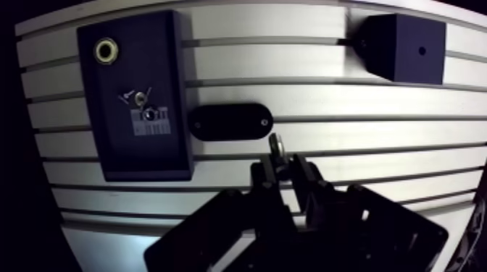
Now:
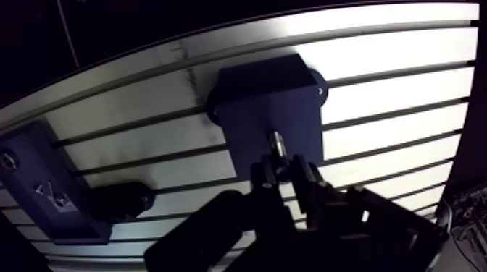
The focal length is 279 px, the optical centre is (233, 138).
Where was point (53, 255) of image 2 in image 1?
[75, 212]
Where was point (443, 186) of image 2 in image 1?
[481, 172]
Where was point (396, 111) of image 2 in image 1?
[459, 87]
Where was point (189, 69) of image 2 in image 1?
[349, 7]
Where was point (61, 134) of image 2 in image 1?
[198, 33]
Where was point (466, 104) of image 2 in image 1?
out of view
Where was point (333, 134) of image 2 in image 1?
[424, 93]
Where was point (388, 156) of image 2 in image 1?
[452, 125]
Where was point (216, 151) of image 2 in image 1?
[345, 85]
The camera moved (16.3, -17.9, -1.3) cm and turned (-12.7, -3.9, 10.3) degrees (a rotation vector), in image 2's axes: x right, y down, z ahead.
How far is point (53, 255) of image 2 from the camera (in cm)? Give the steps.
Same point in image 1: (75, 212)
Lens distortion: too large to triangulate
Depth by eye ~ 47.5 cm
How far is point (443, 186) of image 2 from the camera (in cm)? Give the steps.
Same point in image 1: (481, 172)
Lens distortion: too large to triangulate
Depth by eye ~ 34.7 cm
